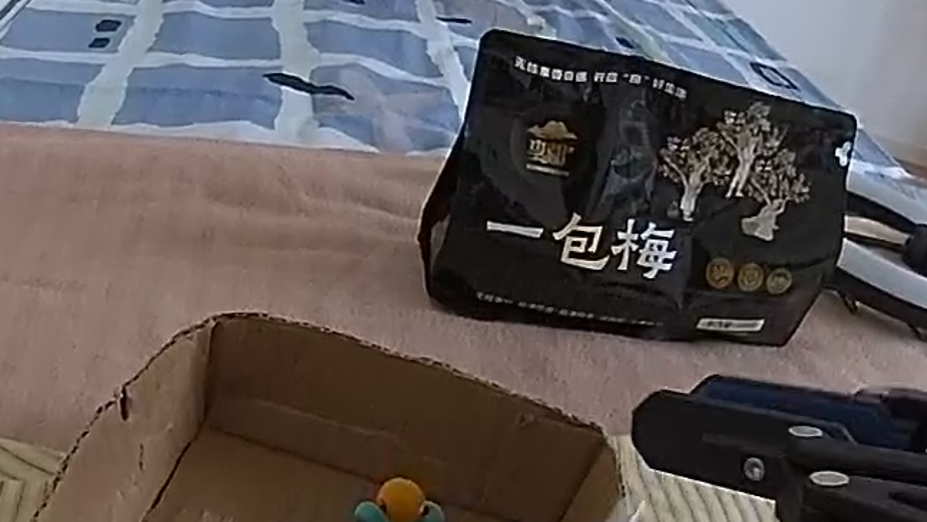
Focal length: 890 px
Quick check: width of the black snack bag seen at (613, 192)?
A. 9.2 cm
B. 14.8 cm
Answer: B. 14.8 cm
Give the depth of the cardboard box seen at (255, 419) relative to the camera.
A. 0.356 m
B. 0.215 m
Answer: A. 0.356 m
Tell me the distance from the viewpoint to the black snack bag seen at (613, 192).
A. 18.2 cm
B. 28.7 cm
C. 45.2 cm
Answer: C. 45.2 cm
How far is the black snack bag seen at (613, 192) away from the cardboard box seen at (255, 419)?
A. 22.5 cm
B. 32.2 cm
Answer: A. 22.5 cm
